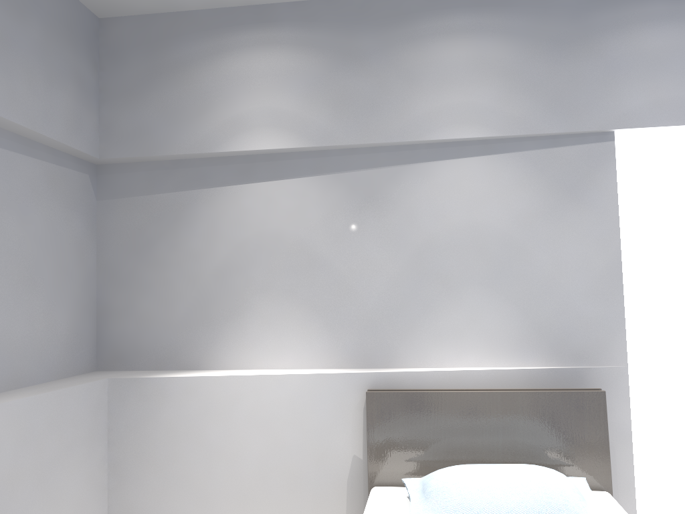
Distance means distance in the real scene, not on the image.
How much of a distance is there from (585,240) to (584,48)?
0.91m

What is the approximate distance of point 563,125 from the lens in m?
2.80

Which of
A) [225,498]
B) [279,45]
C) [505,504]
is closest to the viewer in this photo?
[505,504]

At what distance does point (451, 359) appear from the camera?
2.85m

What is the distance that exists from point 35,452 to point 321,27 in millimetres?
2304

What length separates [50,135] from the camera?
266 cm

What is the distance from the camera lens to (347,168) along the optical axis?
9.79ft

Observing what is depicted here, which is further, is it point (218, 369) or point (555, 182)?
point (218, 369)

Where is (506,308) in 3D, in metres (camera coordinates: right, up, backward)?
(0.78, -0.24, -2.83)

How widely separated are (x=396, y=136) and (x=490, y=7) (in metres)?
0.77

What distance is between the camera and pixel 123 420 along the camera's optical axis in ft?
9.17

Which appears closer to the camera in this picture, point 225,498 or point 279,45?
point 225,498

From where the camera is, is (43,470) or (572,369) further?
(572,369)

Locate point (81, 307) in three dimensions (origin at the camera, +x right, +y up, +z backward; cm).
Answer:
(-132, -26, -301)

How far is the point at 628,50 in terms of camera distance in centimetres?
279

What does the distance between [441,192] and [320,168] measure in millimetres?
619

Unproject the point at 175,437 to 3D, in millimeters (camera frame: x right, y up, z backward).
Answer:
(-782, -845, -2781)

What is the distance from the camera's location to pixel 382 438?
2.65 metres

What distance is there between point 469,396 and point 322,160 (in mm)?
1347

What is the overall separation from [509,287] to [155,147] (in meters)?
1.90

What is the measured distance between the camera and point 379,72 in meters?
2.92

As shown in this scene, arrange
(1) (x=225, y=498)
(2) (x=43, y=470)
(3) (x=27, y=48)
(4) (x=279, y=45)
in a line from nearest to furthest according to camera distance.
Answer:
(2) (x=43, y=470) < (3) (x=27, y=48) < (1) (x=225, y=498) < (4) (x=279, y=45)

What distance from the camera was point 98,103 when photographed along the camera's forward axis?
121 inches
